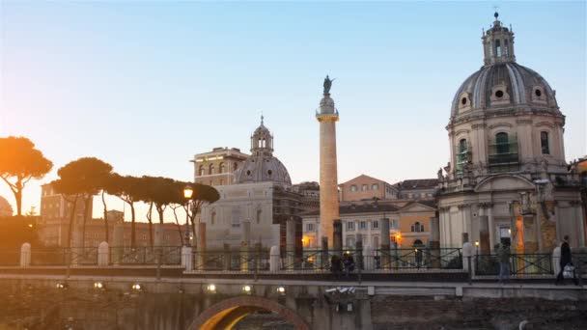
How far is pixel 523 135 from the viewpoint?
173ft

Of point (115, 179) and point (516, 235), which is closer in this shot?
point (516, 235)

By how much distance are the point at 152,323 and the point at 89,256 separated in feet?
29.8

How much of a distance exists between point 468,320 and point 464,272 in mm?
1814

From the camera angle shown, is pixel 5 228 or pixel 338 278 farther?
pixel 5 228

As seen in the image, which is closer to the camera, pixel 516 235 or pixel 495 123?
pixel 516 235

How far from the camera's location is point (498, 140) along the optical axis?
178 feet

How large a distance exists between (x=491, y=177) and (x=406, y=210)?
25.6 meters

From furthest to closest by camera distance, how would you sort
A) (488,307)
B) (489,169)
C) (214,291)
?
1. (489,169)
2. (214,291)
3. (488,307)

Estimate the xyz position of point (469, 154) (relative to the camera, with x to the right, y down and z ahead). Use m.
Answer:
(16.74, -0.96, 55.03)

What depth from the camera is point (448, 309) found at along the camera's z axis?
68.4 feet

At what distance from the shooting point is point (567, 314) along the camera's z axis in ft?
63.5

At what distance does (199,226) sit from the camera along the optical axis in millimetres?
34375

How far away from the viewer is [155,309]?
84.6 feet

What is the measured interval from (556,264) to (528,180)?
31.0 meters

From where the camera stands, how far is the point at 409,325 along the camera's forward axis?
21.1 m

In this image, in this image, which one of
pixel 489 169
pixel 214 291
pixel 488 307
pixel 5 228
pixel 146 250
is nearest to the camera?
pixel 488 307

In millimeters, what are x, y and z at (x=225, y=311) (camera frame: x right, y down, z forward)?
(-2859, 6145, 24328)

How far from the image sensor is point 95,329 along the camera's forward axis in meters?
27.4

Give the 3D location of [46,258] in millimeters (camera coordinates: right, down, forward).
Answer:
(-15082, 5696, 35406)

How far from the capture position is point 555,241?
26094mm

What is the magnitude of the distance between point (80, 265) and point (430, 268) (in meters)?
17.8

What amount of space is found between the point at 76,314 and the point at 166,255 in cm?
500
